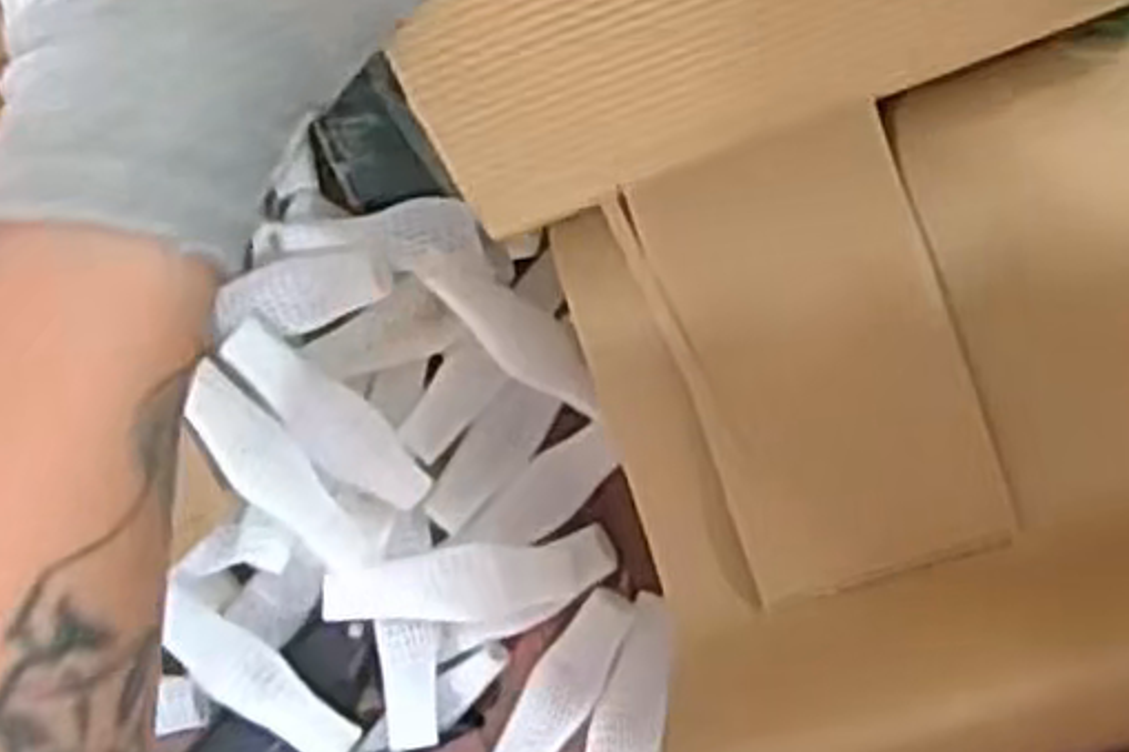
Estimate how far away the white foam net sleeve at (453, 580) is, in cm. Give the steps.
Edge pixels: (325, 600), (617, 563)
Real size ≈ 10.7 cm
Size in the image = √((617 - 325)² + (600 - 563)²) = 294 px
Focal length ≈ 1500 px
Distance = focal length · real size / size in the image = 1500 · 10.7 / 294 = 54.6 cm
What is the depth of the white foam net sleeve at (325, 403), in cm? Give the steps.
Edge pixels: (239, 328), (416, 506)
Real size ≈ 9.0 cm
Size in the image = √((416 - 239)² + (506 - 328)²) = 251 px
Distance = focal length · real size / size in the image = 1500 · 9.0 / 251 = 53.8 cm
